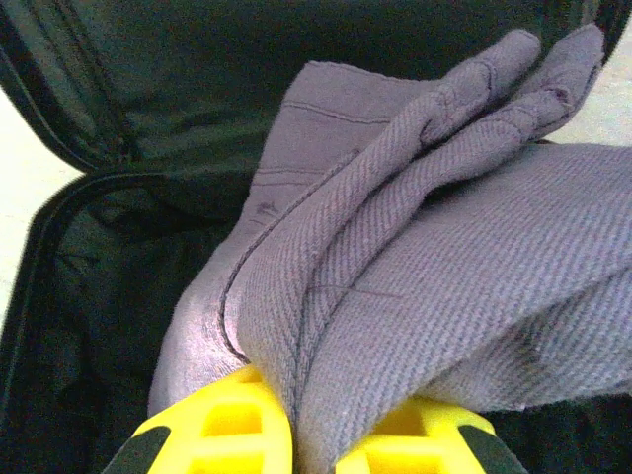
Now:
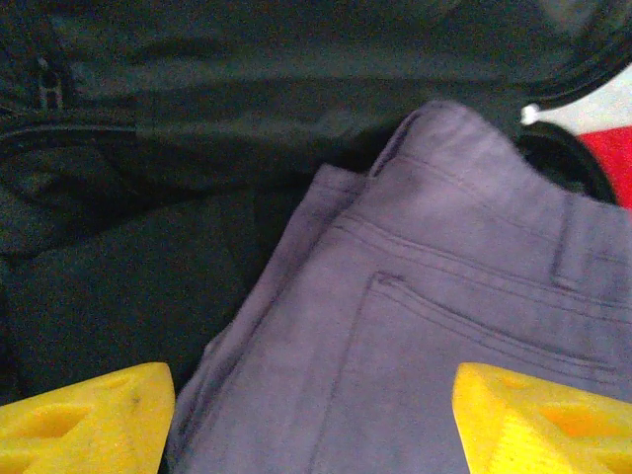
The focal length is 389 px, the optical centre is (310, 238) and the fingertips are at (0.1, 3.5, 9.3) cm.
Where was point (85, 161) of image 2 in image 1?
[142, 199]
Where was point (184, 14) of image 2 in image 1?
[202, 101]
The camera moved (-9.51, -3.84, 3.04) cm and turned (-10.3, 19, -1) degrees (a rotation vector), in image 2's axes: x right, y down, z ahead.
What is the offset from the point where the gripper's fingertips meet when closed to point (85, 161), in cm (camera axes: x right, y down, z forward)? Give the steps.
Match in image 1: (142, 199)
Lens distortion: small
Without the rotation = (142, 199) rotated by (10.3, -19, 1) degrees = (-56, 101)
Parallax in x = -56 - 85 = -141 px
Pixels from centre = -56 - 310 = -366 px
Depth = (focal length * move right - pixels from centre * move ahead) / parallax = (389 * (-9.51) - (-366) * 3.04) / (-141) = (-3699.39 - (-1112.64)) / (-141) = -2586.75 / (-141) = 18.3 cm
Right of the camera: about -10.7 cm
Down from the camera: about -3.7 cm
From the fingertips = (right, down, depth) - fingertips = (-10.7, -3.7, 18.3) - (0.1, 3.5, 9.3) = (-10.8, -7.2, 9.0) cm
If I closed now, would that point be between the fingertips? no
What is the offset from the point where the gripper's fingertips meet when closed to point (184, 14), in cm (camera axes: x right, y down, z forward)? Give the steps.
Match in image 1: (202, 101)
Lens distortion: small
Without the rotation = (202, 101) rotated by (10.3, -19, 1) degrees = (26, -23)
Parallax in x = 26 - 184 = -158 px
Pixels from centre = 26 - 310 = -284 px
Depth = (focal length * move right - pixels from centre * move ahead) / parallax = (389 * (-9.51) - (-284) * 3.04) / (-158) = (-3699.39 - (-863.36)) / (-158) = -2836.03 / (-158) = 17.9 cm
Right of the camera: about -5.9 cm
Down from the camera: about -10.4 cm
From the fingertips = (right, down, depth) - fingertips = (-5.9, -10.4, 17.9) - (0.1, 3.5, 9.3) = (-6.0, -13.9, 8.6) cm
If I closed now, would that point be between the fingertips? no
